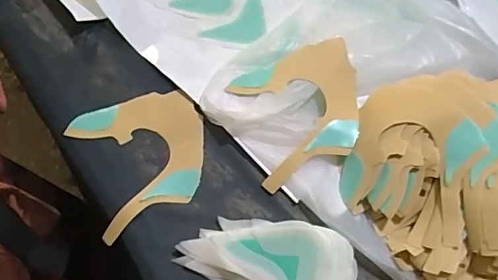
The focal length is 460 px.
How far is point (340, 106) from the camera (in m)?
0.603
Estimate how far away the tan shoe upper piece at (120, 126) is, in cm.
60.5
